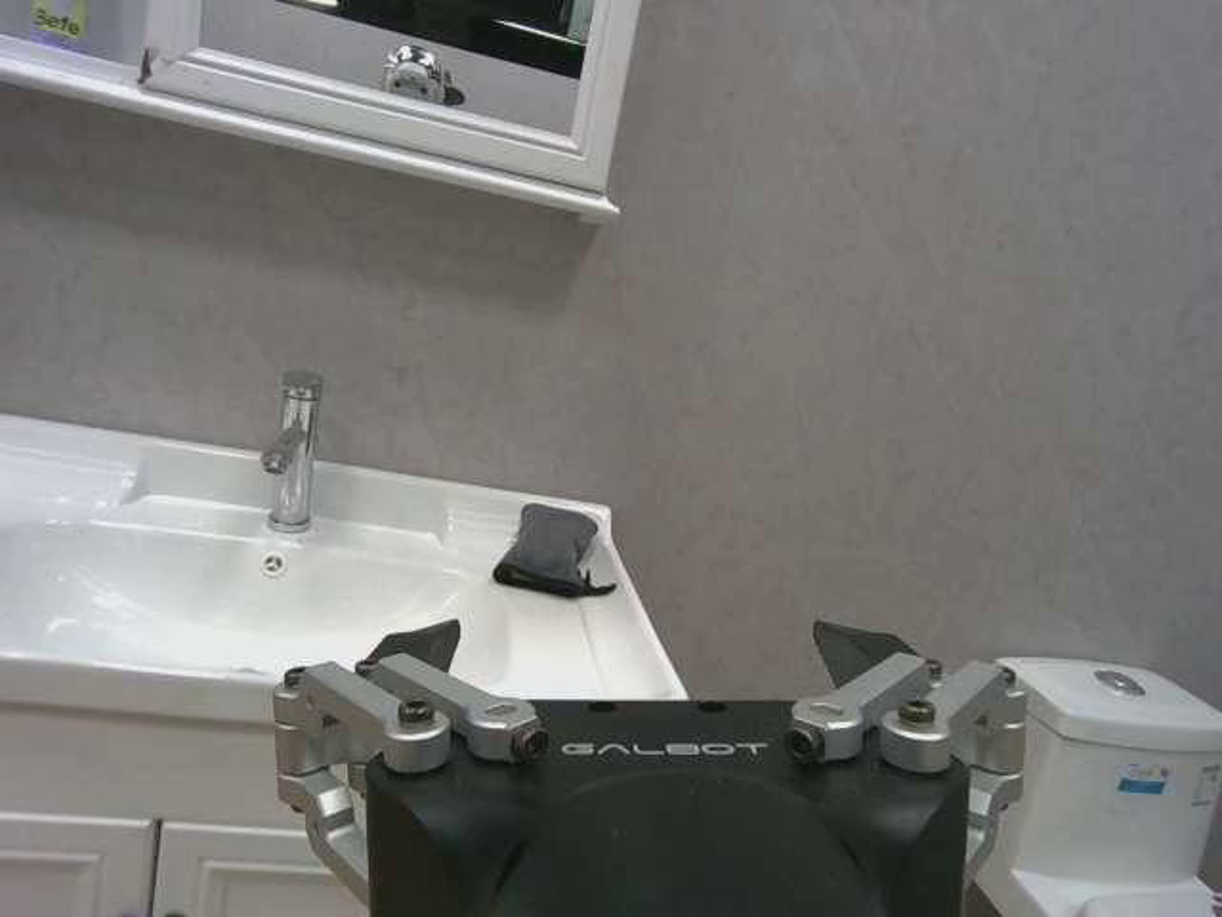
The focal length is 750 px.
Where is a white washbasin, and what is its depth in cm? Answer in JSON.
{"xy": [155, 600], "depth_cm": 83.5}
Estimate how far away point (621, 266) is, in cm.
98.5
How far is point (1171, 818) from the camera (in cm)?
116.0
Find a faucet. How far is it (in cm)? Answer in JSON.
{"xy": [287, 459], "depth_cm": 81.6}
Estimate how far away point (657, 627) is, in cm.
112.2
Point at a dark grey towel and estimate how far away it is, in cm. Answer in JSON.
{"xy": [545, 558], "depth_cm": 89.7}
